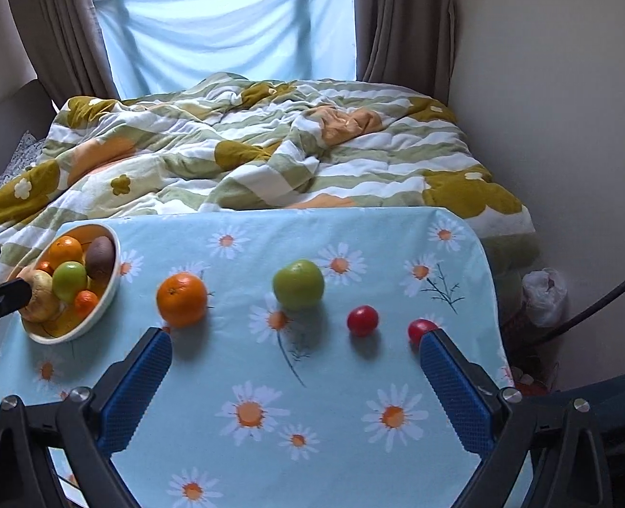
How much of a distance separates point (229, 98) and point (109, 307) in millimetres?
965

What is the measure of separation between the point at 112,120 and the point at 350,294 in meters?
0.989

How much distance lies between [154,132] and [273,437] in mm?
976

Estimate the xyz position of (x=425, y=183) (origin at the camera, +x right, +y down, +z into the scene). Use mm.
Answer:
(262, -159, 628)

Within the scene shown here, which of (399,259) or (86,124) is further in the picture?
(86,124)

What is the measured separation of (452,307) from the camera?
30.7cm

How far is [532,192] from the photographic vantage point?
0.687 metres

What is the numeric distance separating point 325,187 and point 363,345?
49.2 cm

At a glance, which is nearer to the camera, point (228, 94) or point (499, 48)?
point (499, 48)

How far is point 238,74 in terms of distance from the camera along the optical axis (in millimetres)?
1287

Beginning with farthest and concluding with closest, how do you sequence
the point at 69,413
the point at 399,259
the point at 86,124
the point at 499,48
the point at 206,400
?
the point at 86,124 → the point at 499,48 → the point at 399,259 → the point at 206,400 → the point at 69,413

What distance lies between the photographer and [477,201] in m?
0.518

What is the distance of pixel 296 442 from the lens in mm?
229

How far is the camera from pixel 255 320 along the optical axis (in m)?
0.305

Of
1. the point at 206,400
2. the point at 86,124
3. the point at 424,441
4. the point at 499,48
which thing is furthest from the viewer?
the point at 86,124

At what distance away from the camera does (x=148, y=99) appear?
3.658 feet

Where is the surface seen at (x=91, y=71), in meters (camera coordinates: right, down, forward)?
(-1.114, -0.941, 0.961)

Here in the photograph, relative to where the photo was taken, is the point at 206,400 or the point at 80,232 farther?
the point at 80,232

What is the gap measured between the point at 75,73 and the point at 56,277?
4.752 feet

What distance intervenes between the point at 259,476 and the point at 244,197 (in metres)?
0.515

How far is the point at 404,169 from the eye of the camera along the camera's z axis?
0.722 m

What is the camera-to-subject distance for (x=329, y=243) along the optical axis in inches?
14.47

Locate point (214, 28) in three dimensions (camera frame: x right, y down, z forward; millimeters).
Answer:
(-462, -1120, 1076)
